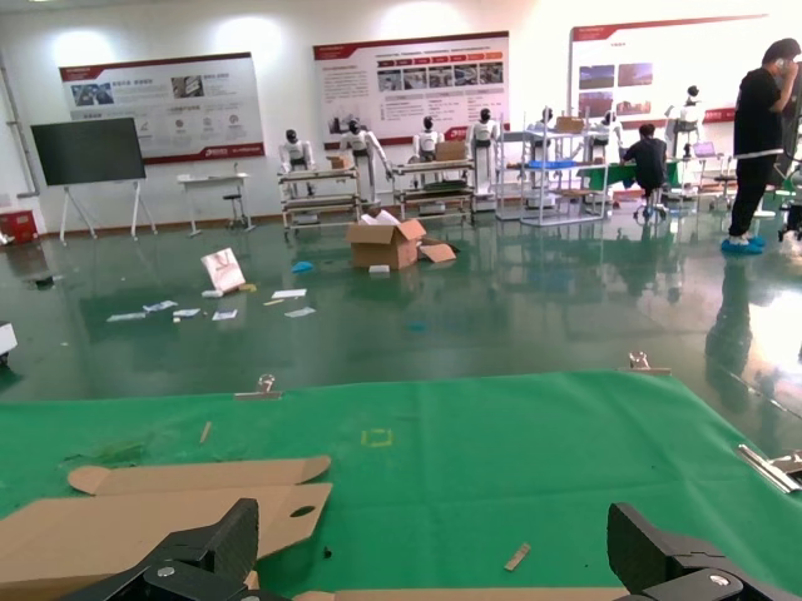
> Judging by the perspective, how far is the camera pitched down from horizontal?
16°.
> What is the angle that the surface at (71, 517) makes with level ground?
17°.
